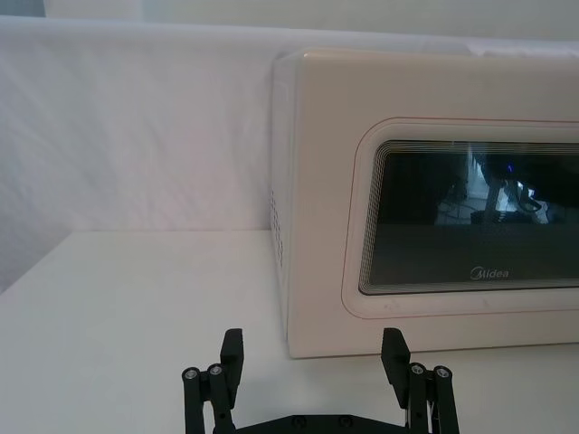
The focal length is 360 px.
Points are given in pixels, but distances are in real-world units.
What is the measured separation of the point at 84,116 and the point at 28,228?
194 mm

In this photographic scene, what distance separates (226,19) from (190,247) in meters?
0.352

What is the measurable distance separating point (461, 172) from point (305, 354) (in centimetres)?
19.9

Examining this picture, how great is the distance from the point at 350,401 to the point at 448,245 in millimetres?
153

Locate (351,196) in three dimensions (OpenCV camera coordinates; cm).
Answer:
(4.1, -1.4, 25.0)

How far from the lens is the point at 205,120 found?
0.495 m

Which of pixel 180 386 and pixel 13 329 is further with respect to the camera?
pixel 13 329

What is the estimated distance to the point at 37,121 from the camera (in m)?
0.467

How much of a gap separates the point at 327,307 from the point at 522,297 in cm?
17.6

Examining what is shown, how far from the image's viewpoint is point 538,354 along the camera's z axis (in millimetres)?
347

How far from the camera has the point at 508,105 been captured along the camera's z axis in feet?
0.767

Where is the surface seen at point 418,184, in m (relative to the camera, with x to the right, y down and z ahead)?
(0.091, -0.023, 0.258)

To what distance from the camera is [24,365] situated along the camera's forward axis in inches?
12.09

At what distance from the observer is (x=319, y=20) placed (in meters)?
0.570

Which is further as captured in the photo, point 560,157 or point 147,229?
point 147,229

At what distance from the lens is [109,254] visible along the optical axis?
478 mm

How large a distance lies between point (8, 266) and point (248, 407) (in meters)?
0.476

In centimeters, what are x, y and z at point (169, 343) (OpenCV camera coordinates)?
(-11.8, 12.1, 34.3)

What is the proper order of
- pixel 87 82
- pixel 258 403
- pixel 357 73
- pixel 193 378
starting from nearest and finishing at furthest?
pixel 193 378
pixel 357 73
pixel 258 403
pixel 87 82

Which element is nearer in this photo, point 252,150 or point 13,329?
point 13,329

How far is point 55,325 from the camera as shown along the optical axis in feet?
1.154

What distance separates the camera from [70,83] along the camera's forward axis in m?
0.454

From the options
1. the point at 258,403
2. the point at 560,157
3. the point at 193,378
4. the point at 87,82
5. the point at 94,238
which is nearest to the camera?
the point at 193,378
